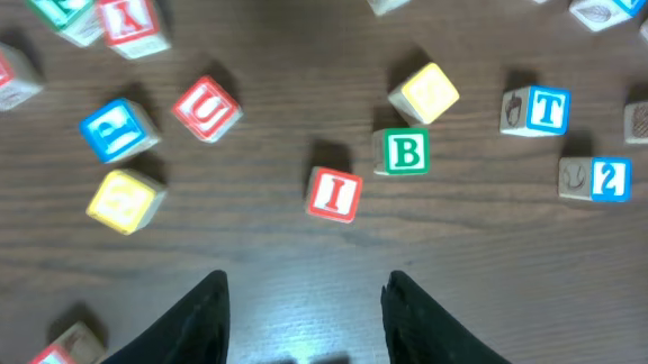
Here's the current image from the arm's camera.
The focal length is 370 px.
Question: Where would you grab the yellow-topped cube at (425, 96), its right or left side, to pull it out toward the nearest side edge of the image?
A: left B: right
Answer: B: right

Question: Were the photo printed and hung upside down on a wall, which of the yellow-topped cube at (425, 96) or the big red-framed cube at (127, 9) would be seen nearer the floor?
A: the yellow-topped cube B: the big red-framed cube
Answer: B: the big red-framed cube

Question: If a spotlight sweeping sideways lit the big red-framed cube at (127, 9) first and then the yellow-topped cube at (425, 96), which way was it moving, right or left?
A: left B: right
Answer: B: right

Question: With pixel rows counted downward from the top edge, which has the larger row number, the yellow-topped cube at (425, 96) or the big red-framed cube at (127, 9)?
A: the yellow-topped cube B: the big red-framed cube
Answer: A: the yellow-topped cube

